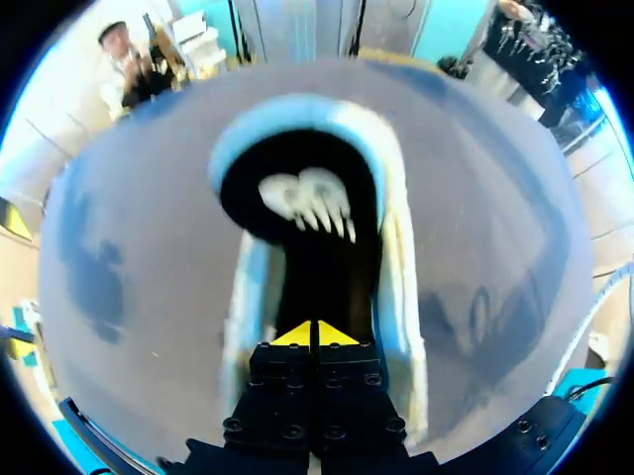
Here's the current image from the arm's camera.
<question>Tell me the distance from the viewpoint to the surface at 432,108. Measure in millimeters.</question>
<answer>approx. 214 mm</answer>
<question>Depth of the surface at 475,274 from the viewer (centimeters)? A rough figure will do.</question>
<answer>approx. 17 cm</answer>
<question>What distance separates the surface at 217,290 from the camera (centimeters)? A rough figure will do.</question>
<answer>approx. 17 cm</answer>
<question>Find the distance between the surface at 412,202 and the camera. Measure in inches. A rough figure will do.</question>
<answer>approx. 7 in</answer>
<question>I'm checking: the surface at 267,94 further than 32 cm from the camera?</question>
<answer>no</answer>
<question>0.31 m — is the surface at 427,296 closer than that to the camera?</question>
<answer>yes</answer>
